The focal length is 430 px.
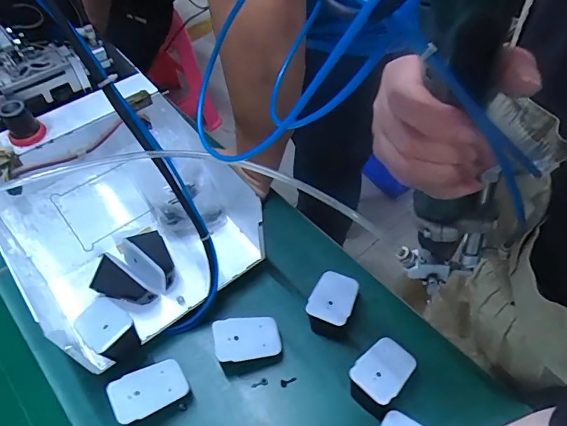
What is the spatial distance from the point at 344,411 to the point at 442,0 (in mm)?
401

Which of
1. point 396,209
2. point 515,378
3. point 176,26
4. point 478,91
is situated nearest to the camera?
point 478,91

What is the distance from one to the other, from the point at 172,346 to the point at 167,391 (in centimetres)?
6.2

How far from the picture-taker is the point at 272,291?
50.9 cm

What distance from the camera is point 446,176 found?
0.234 metres

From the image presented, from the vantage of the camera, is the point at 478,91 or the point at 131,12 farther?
the point at 131,12

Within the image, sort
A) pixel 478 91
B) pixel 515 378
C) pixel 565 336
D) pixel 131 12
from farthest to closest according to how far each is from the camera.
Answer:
pixel 131 12, pixel 515 378, pixel 565 336, pixel 478 91

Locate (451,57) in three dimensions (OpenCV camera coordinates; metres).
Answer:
(0.072, -0.066, 0.182)

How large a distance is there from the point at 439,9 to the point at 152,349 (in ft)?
1.406

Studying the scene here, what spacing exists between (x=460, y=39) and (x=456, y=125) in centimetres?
4.0

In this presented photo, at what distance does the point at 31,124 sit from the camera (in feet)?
1.456

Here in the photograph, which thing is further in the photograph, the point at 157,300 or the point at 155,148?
the point at 157,300

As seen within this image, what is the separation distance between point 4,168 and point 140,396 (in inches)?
10.59

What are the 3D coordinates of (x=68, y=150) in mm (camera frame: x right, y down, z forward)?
(-239, -70, 475)

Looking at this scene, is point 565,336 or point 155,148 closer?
point 565,336

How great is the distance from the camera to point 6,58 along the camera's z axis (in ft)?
1.546

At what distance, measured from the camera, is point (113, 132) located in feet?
1.616

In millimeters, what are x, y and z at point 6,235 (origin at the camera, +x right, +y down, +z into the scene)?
(-302, 25, 465)

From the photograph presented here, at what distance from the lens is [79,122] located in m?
0.471

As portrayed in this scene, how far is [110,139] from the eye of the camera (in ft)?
1.619

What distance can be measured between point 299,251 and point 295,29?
26.1cm

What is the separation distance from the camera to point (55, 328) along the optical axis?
0.444m

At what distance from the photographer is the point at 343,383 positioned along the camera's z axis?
457 mm
